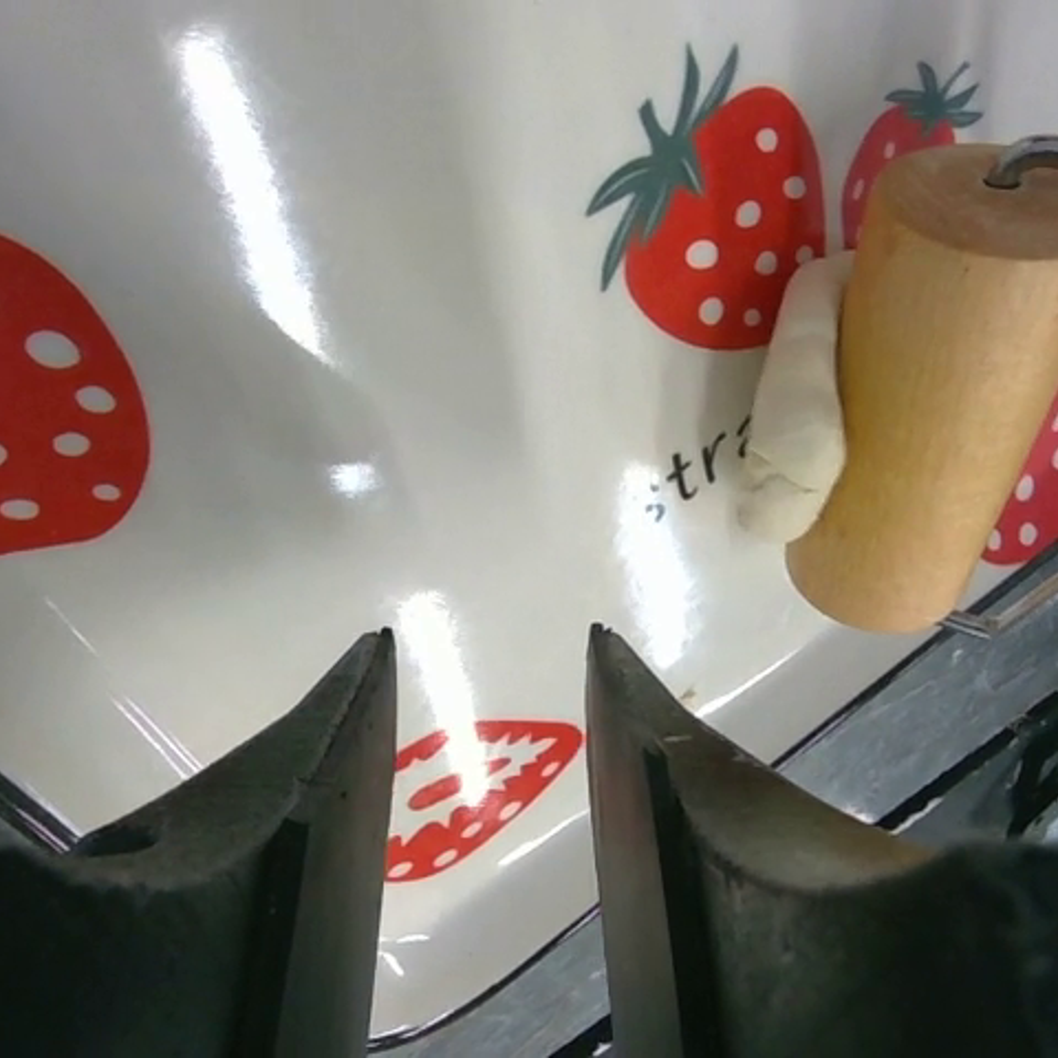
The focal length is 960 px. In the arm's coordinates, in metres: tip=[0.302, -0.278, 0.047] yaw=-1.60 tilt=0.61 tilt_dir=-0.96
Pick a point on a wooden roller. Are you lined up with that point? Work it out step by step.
Wooden roller: pixel (986, 263)
Going straight down, the gripper lands at: (397, 546)
Gap right in the picture: about 0.085 m
Gap up in the picture: about 0.052 m
Picture right, in the arm's axes = (cos(yaw), sin(yaw)) = (cos(-1.60), sin(-1.60)) = (-0.029, -1.000)
Picture up, in the arm's axes = (-sin(yaw), cos(yaw)) = (1.000, -0.029)
Move = gap right * picture right + gap up * picture up = 0.085 * (-0.029, -1.000) + 0.052 * (1.000, -0.029) = (0.050, -0.087) m
New position = tip + move = (0.302, -0.278) + (0.050, -0.087) = (0.352, -0.365) m
Length of the move = sqrt(0.050^2 + (-0.087)^2) = 0.100 m
Lined up (within 0.02 m)? 0.100 >= 0.02, so no
